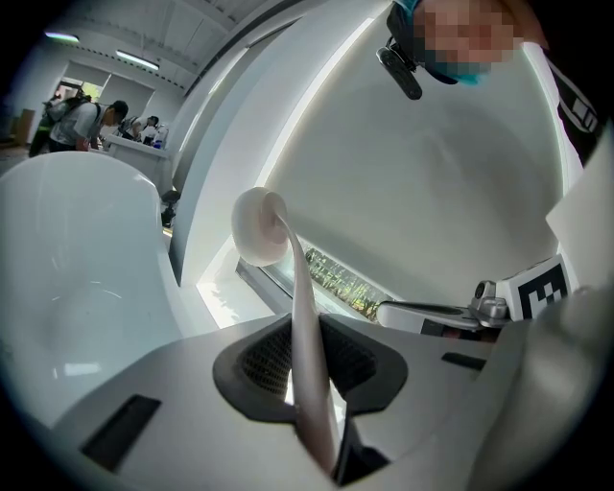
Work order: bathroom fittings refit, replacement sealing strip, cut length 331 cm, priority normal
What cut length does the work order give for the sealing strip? The work order gives a cut length of 331 cm.
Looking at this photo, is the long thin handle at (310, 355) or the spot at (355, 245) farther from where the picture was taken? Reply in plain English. The farther one is the spot at (355, 245).
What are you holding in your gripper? I'm holding a long, pale, slender object with a rounded end.
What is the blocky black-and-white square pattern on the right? A printed marker tag
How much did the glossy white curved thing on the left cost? I can't tell its price from the photo.
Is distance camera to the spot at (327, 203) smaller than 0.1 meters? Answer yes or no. No.
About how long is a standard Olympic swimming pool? 50 metres
